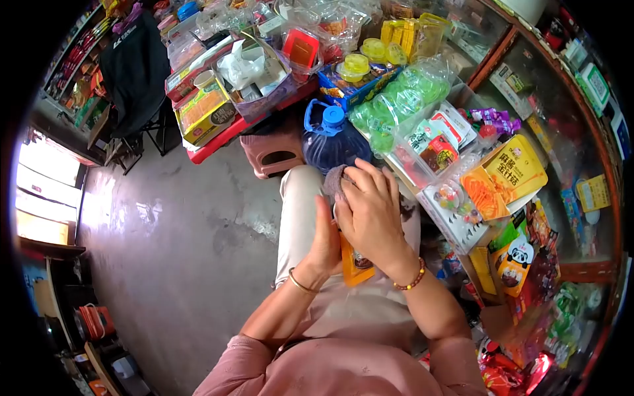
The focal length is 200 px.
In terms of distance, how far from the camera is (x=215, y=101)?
0.43 m

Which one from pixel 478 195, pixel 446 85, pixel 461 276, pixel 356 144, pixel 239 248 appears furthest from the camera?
pixel 239 248

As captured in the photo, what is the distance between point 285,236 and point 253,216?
558 mm

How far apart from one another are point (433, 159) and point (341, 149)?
0.26 metres

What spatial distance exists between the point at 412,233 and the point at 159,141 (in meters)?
1.71

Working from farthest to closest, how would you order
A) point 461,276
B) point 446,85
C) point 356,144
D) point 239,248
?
point 239,248 → point 461,276 → point 356,144 → point 446,85

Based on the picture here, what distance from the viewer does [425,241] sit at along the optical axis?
763 millimetres

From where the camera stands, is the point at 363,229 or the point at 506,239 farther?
the point at 506,239

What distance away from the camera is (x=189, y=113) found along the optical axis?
432 millimetres

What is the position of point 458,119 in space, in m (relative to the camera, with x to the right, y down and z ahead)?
(0.329, -0.220, 0.402)

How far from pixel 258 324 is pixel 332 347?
12.8 centimetres

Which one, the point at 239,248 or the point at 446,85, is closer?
the point at 446,85

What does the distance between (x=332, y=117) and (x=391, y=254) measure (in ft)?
1.31

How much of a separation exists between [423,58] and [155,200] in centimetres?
161.6

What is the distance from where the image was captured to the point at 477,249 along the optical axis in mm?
411

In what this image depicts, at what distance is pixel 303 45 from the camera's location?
17.72 inches

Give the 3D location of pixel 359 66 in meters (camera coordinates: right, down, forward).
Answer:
(0.078, -0.347, 0.414)

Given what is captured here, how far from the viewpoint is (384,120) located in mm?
470

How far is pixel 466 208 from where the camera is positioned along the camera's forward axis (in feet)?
1.25

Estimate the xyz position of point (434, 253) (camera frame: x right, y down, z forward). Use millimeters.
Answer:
(503, 219, 849)

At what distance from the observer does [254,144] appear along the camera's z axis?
2.444ft

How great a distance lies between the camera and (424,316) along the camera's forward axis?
258 millimetres
